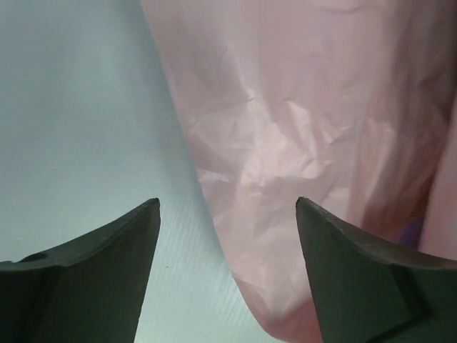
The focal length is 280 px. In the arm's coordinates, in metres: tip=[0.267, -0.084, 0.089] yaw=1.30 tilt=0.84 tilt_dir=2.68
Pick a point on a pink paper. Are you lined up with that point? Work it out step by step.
Pink paper: pixel (308, 143)
Where the gripper would land if it went straight down: (213, 193)
Gap right in the image: about 0.070 m
Gap up in the image: about 0.036 m
Image right, in the arm's axes = (cos(yaw), sin(yaw)) = (cos(1.30), sin(1.30)) = (0.267, 0.964)
Image up, in the arm's axes = (-sin(yaw), cos(yaw)) = (-0.964, 0.267)
Move = gap right * image right + gap up * image up = 0.070 * (0.267, 0.964) + 0.036 * (-0.964, 0.267) = (-0.016, 0.077) m
New position = tip + move = (0.267, -0.084) + (-0.016, 0.077) = (0.251, -0.007) m
Length of the move = sqrt((-0.016)^2 + 0.077^2) = 0.079 m
Lined up (within 0.02 m)? 0.079 >= 0.02, so no
